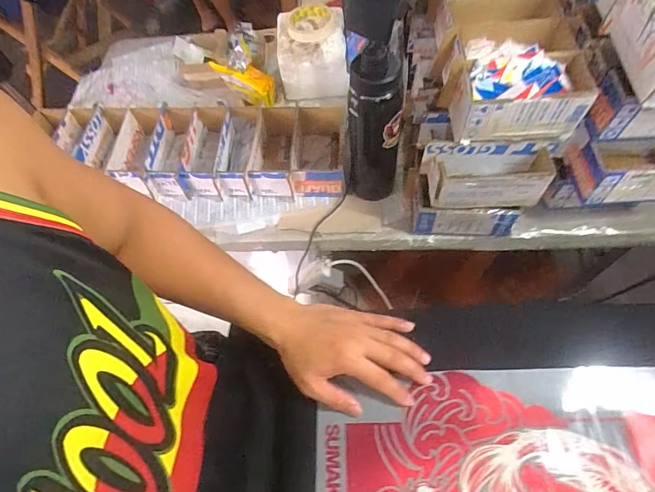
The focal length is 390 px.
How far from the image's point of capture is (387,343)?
42.7 centimetres

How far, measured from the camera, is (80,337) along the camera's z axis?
0.669 ft

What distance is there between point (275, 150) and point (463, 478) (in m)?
0.617

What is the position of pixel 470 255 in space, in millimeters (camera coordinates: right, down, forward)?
(497, 33, 1362)

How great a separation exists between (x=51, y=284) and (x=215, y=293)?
21.9 cm

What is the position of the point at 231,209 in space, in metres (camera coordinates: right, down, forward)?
(-0.181, -0.069, 0.739)

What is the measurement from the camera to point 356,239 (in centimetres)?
69.4

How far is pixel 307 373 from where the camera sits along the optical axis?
1.337 ft

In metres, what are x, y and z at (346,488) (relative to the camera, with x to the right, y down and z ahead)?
(0.019, 0.242, 0.392)

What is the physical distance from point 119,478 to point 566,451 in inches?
15.73

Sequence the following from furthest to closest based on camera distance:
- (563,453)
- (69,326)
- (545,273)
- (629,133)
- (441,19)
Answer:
(545,273) → (441,19) → (629,133) → (563,453) → (69,326)

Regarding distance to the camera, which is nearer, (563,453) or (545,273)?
(563,453)

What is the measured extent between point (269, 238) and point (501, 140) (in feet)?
1.333

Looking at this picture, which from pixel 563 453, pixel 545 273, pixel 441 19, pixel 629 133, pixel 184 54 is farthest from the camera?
pixel 545 273

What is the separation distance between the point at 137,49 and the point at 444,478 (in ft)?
3.683

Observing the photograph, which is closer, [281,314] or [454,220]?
[281,314]

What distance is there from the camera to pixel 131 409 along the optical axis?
0.757 feet

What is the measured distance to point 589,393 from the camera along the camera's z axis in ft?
1.353

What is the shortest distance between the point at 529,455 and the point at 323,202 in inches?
19.48

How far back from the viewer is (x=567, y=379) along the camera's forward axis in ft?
1.377

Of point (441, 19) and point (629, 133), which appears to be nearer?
point (629, 133)

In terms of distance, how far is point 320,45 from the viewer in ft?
2.527

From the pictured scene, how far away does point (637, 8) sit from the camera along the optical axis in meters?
0.458
